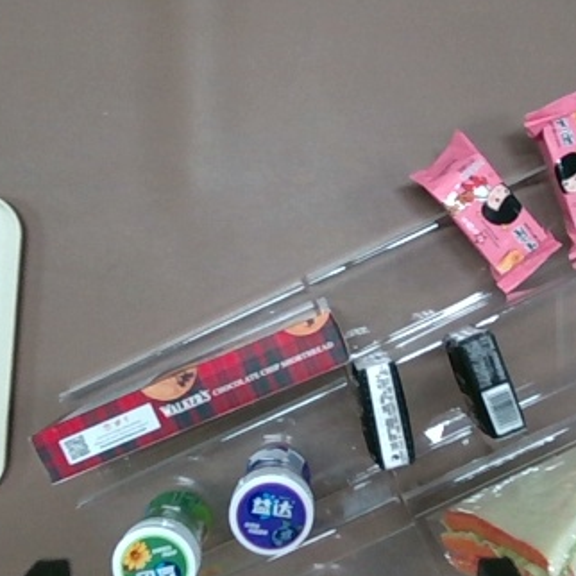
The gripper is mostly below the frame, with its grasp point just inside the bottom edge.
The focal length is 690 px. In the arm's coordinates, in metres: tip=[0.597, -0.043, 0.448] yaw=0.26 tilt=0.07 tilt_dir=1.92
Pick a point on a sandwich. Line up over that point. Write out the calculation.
Sandwich: at (567, 525)
Spot straight below the gripper: (317, 375)
Gap right in the image ≈ 0.140 m
Gap up in the image ≈ -0.070 m
Image right, in the arm's axes = (cos(yaw), sin(yaw)) = (cos(0.26), sin(0.26)) = (0.966, 0.257)
Image up, in the arm's axes = (-sin(yaw), cos(yaw)) = (-0.257, 0.966)
Move = gap right × image right + gap up × image up = 0.140 × (0.966, 0.257) + (-0.070) × (-0.257, 0.966) = (0.153, -0.032) m
New position = tip + move = (0.597, -0.043) + (0.153, -0.032) = (0.750, -0.075) m
Distance to move = √(0.153² + (-0.032)²) = 0.156 m
Lined up to begin with (within 0.02 m)? 0.156 ≥ 0.02, so no
